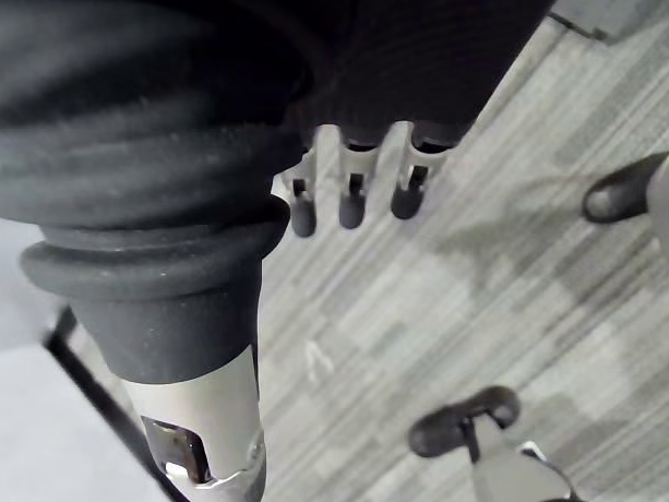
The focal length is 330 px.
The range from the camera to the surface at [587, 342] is 0.491 m.
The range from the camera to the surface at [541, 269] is 0.508 m.
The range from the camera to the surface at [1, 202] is 0.066 m.
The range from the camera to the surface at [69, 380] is 0.782 m.
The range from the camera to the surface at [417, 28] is 0.065 m.
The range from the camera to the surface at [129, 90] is 0.049 m.
